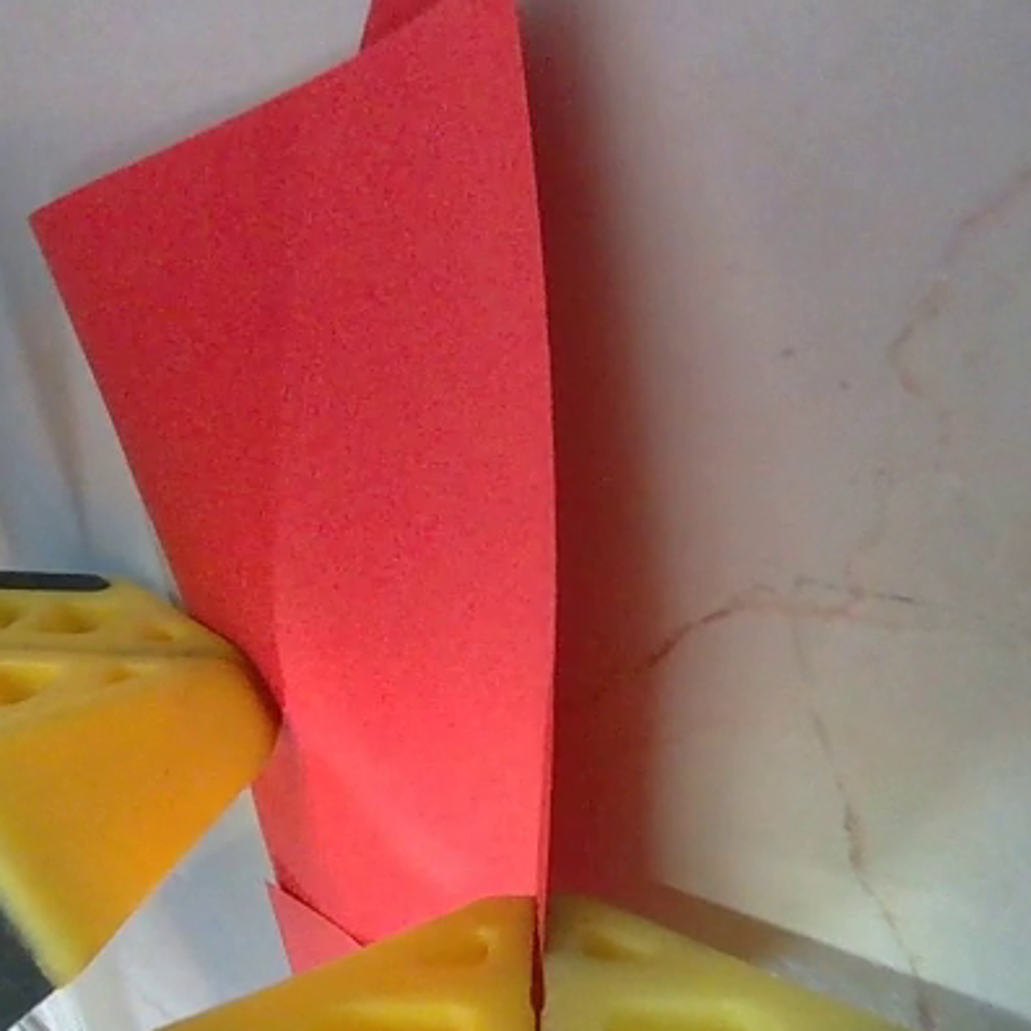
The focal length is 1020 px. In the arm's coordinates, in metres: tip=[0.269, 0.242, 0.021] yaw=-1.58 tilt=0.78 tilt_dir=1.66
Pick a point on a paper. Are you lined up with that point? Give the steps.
Paper: at (302, 294)
Spot straight below the gripper: (615, 884)
Gap right in the picture ≈ -0.038 m
Gap up in the picture ≈ 0.051 m
Picture right, in the arm's axes = (cos(yaw), sin(yaw)) = (cos(-1.58), sin(-1.58)) = (-0.009, -1.000)
Picture up, in the arm's axes = (-sin(yaw), cos(yaw)) = (1.000, -0.009)
Move = gap right × picture right + gap up × picture up = -0.038 × (-0.009, -1.000) + 0.051 × (1.000, -0.009) = (0.051, 0.038) m
New position = tip + move = (0.269, 0.242) + (0.051, 0.038) = (0.320, 0.280) m
Length of the move = √(0.051² + 0.038²) = 0.064 m
Lined up (within 0.02 m)? 0.064 ≥ 0.02, so no
